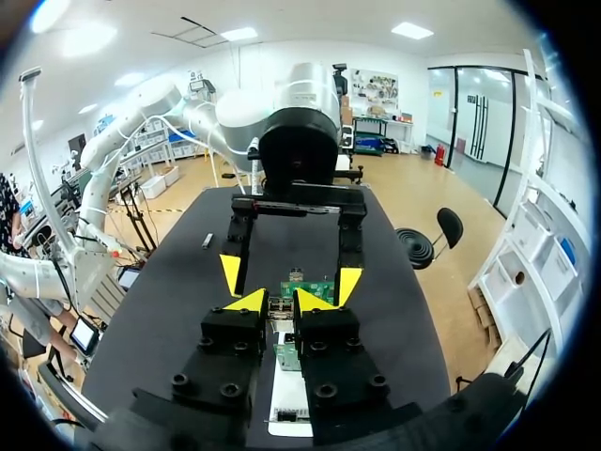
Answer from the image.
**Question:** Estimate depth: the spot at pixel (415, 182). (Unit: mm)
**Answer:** I'd estimate 2437 millimetres.

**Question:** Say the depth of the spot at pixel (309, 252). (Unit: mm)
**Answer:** The depth is 460 millimetres.

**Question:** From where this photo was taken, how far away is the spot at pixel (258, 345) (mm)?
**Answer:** The camera is 70 millimetres from the spot at pixel (258, 345).

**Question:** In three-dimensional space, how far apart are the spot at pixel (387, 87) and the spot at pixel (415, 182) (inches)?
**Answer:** Approximately 85.7 inches.

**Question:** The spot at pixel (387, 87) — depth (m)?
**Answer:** It's about 2.968 metres away.

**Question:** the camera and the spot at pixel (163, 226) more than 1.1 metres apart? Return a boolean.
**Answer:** true

